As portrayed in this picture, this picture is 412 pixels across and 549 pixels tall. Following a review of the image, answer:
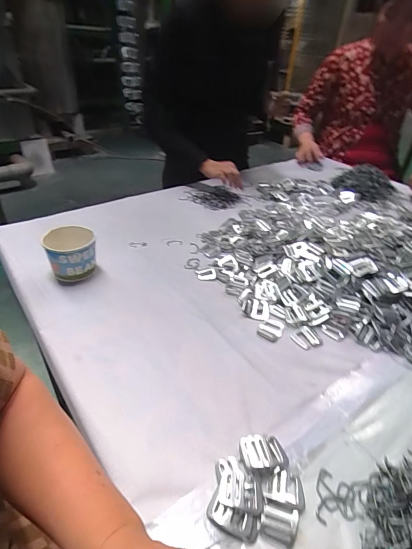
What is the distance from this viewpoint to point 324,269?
0.62 m

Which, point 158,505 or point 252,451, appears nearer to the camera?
point 158,505

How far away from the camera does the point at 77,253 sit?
58.7 centimetres

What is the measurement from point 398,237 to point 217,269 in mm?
370

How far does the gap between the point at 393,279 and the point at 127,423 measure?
1.621ft

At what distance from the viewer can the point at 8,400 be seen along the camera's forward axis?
0.958ft

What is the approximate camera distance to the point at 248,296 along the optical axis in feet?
1.98

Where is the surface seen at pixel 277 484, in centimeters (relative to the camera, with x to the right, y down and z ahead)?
(7.8, 22.8, 35.7)

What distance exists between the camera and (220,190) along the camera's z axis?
1005mm

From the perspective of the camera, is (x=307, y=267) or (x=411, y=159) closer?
(x=307, y=267)

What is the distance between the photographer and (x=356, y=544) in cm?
32.0

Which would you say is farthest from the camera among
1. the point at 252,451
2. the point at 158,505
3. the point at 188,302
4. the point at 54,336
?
the point at 188,302

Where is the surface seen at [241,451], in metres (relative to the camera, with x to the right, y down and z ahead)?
(0.041, 0.206, 0.383)

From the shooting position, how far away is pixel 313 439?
15.82 inches

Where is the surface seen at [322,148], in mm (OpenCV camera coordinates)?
(493, -533, 1389)

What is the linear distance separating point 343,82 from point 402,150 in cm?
91.8

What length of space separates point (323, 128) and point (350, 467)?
1391 millimetres

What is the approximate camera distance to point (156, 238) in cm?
75.8

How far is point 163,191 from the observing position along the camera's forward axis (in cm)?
97.6

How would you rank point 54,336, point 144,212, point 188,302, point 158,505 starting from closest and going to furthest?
point 158,505
point 54,336
point 188,302
point 144,212

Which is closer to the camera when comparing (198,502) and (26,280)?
(198,502)

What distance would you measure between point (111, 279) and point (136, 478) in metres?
0.37

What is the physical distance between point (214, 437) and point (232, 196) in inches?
29.19
